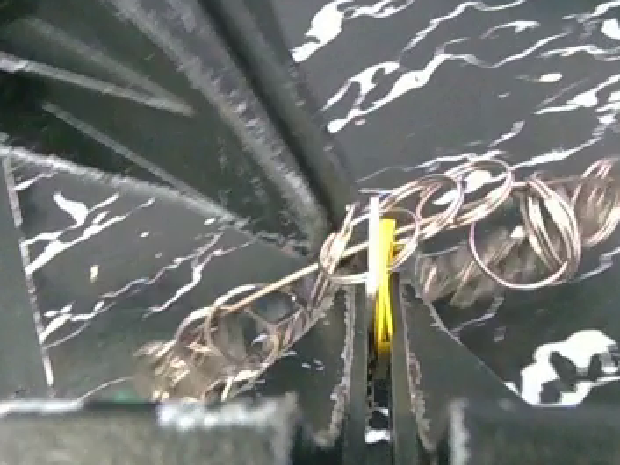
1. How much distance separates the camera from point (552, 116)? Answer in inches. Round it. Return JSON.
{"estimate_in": 12}
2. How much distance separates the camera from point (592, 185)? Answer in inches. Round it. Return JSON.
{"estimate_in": 11}
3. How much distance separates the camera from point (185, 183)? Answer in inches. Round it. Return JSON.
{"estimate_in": 6}
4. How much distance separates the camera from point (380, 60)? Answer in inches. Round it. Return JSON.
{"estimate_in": 14}
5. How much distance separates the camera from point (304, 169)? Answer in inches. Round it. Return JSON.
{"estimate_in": 5}
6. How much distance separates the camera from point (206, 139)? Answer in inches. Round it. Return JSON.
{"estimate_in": 5}
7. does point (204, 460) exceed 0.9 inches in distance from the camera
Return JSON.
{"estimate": true}
